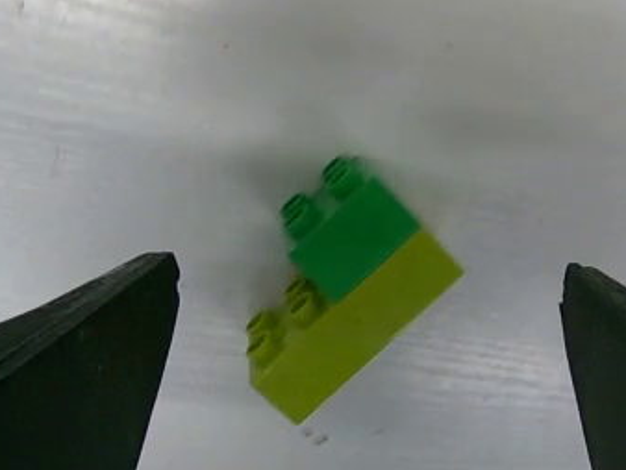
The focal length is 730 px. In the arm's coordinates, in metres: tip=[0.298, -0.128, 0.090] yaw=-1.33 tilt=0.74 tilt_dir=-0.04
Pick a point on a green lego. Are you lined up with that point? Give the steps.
Green lego: pixel (343, 226)
Where the gripper would land if lowered vertically: (332, 231)
Offset right in the picture ≈ 0.003 m
Offset up in the picture ≈ 0.001 m
Picture right, in the arm's axes = (cos(yaw), sin(yaw)) = (cos(-1.33), sin(-1.33)) = (0.238, -0.971)
Picture up, in the arm's axes = (-sin(yaw), cos(yaw)) = (0.971, 0.238)
Move = offset right × picture right + offset up × picture up = 0.003 × (0.238, -0.971) + 0.001 × (0.971, 0.238) = (0.002, -0.003) m
Goal = tip + move = (0.298, -0.128) + (0.002, -0.003) = (0.300, -0.131) m
Length of the move = √(0.002² + (-0.003)²) = 0.004 m
Lined up (within 0.02 m)? 0.004 < 0.02, so yes
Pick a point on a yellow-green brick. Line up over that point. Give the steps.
Yellow-green brick: pixel (310, 345)
Where the gripper would land if lowered vertically: (332, 231)
Offset right in the picture ≈ -0.006 m
Offset up in the picture ≈ -0.032 m
Picture right, in the arm's axes = (cos(yaw), sin(yaw)) = (cos(-1.33), sin(-1.33)) = (0.238, -0.971)
Picture up, in the arm's axes = (-sin(yaw), cos(yaw)) = (0.971, 0.238)
Move = offset right × picture right + offset up × picture up = -0.006 × (0.238, -0.971) + (-0.032) × (0.971, 0.238) = (-0.033, -0.002) m
Goal = tip + move = (0.298, -0.128) + (-0.033, -0.002) = (0.265, -0.130) m
Length of the move = √((-0.033)² + (-0.002)²) = 0.033 m
Lined up already (within 0.02 m)? 0.033 ≥ 0.02, so no
